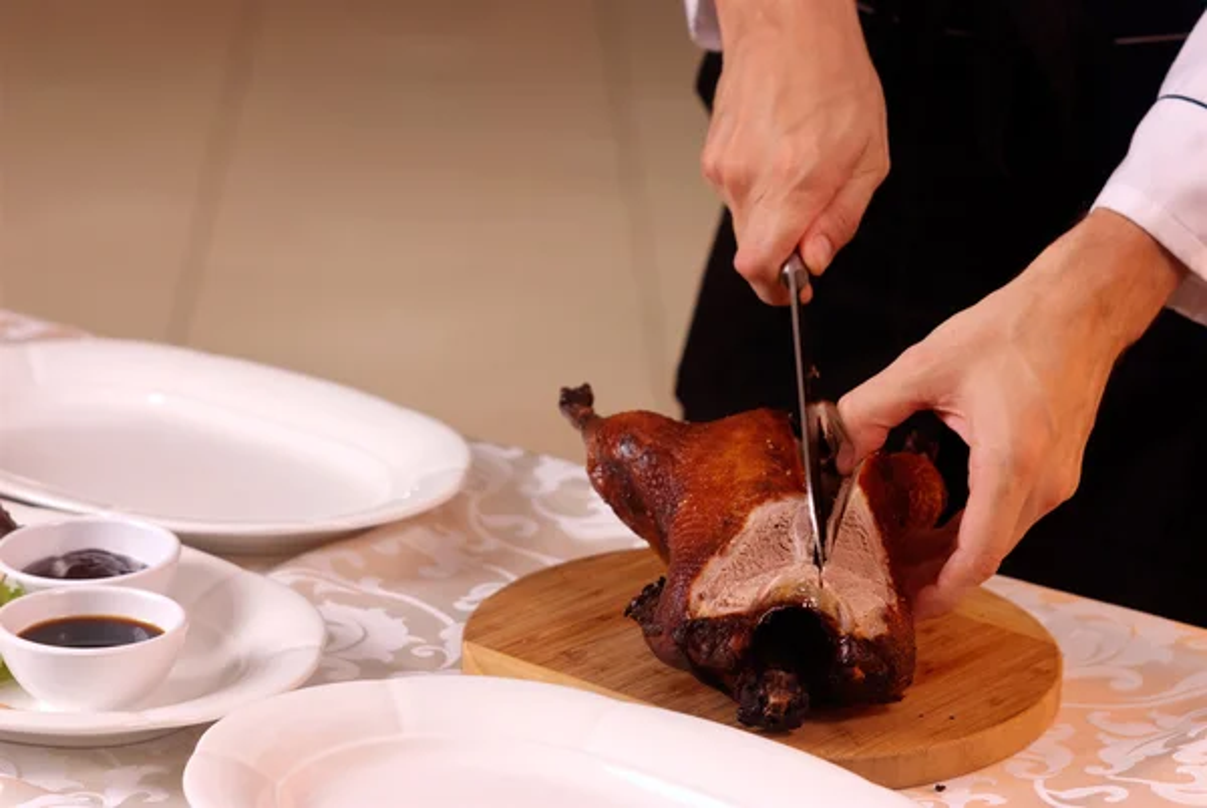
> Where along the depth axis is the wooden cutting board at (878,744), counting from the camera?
127.8 cm.
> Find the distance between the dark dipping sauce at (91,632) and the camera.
126.2 cm.
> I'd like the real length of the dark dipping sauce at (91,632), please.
6.7 cm.
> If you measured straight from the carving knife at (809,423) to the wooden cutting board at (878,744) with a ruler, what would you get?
16.3 cm.
